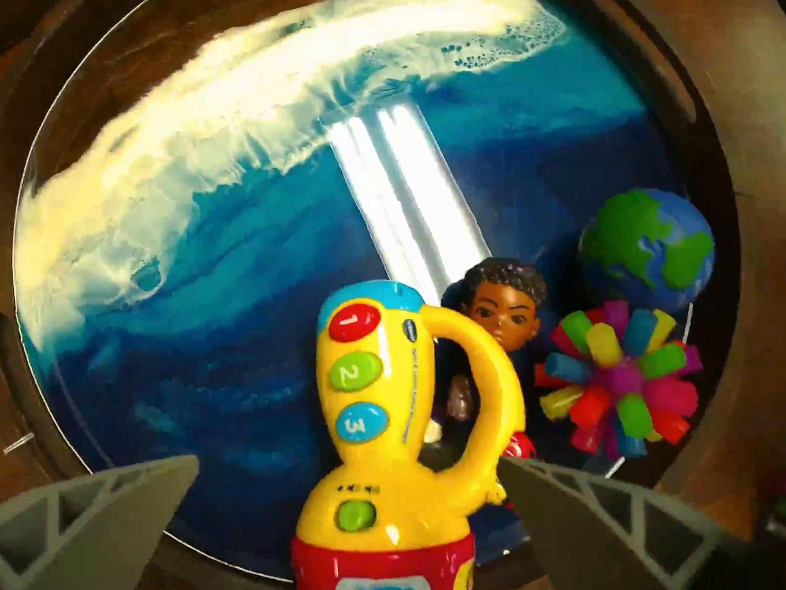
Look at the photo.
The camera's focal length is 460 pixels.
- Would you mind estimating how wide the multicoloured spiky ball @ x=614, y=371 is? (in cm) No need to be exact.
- Looks like 7 centimeters.
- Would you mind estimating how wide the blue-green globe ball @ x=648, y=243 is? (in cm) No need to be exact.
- Looks like 6 centimeters.
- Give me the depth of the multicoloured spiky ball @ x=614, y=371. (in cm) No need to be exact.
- 19 centimeters or so.
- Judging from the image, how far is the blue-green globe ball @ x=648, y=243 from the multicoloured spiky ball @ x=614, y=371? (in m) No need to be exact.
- Approximately 0.06 meters.
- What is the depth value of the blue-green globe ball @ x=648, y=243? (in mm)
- Approximately 190 millimeters.
